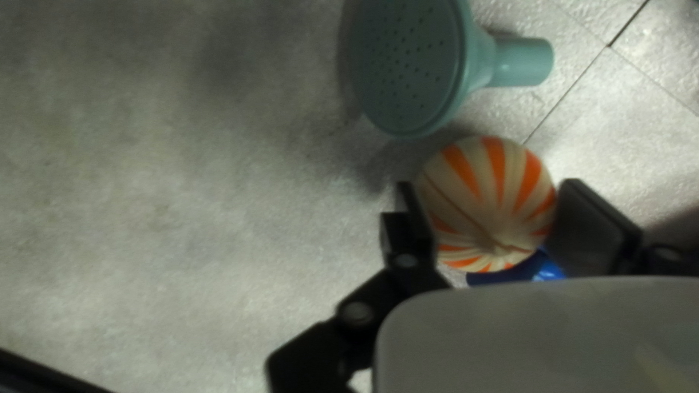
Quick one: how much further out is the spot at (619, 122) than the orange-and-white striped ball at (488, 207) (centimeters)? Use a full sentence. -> The range offset of the spot at (619, 122) beyond the orange-and-white striped ball at (488, 207) is 3.3 centimetres.
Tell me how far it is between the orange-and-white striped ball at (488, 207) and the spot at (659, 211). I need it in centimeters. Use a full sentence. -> Taking depth into account, the orange-and-white striped ball at (488, 207) and the spot at (659, 211) are 10.9 centimetres apart.
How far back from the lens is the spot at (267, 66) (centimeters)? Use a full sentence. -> The z-distance from the camera to the spot at (267, 66) is 14.9 centimetres.
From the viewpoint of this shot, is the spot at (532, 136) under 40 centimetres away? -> Yes.
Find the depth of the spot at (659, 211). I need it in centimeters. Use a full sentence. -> Relative to the camera, the spot at (659, 211) sits at a depth of 17.6 centimetres.
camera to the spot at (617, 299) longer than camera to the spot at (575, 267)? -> No.
